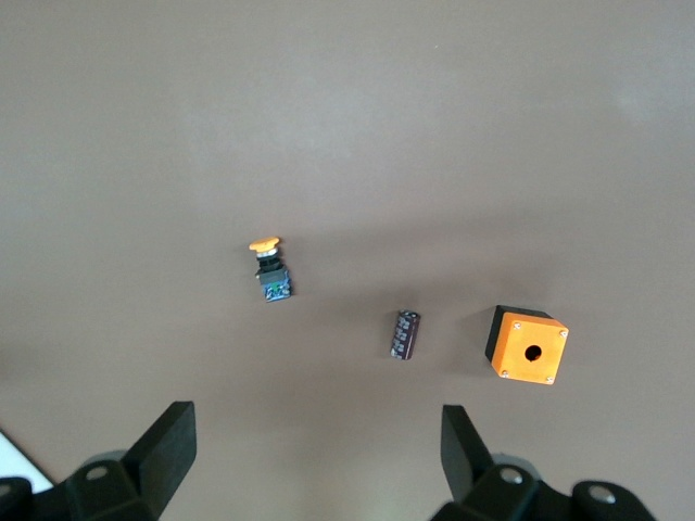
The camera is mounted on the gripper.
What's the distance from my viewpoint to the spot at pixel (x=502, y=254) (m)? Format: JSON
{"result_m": 0.556}

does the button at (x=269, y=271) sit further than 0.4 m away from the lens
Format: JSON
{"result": true}

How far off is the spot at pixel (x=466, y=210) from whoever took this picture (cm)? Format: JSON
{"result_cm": 54.4}

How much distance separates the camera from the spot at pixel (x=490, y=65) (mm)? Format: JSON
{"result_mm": 506}

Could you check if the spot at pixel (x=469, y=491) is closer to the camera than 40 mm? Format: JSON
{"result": false}

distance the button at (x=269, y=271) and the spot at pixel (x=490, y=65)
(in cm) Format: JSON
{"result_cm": 37.3}

